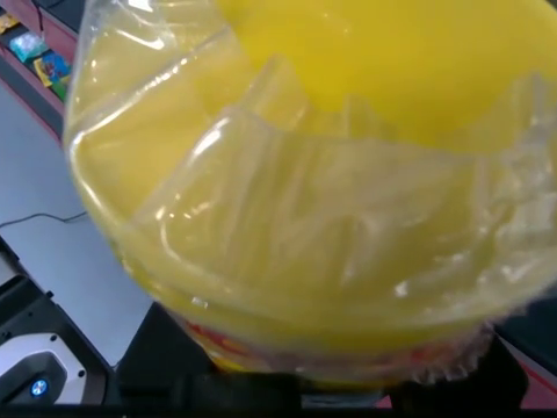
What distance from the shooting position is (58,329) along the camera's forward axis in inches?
17.26

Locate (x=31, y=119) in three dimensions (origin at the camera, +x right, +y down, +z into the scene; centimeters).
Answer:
(-113.0, -41.1, 169.1)

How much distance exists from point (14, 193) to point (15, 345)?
1.344 m

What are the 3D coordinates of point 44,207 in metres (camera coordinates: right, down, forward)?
(-0.919, -0.006, 1.452)

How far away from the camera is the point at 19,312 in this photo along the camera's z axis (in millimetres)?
447

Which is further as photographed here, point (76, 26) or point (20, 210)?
point (20, 210)

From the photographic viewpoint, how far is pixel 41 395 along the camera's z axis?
1.318 ft

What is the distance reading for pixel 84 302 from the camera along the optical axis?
1279 mm

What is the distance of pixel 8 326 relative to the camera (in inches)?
17.17

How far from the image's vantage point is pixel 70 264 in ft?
4.457

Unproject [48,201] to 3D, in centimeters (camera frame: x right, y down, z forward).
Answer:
(-91.4, -2.9, 146.7)

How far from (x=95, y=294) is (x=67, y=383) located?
3.229 ft

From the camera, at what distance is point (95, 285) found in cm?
130.8

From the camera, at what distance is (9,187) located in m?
1.507

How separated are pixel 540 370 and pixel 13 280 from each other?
541 millimetres

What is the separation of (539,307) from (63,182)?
162.9cm

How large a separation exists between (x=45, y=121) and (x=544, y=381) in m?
1.845

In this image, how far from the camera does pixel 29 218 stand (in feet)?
4.799
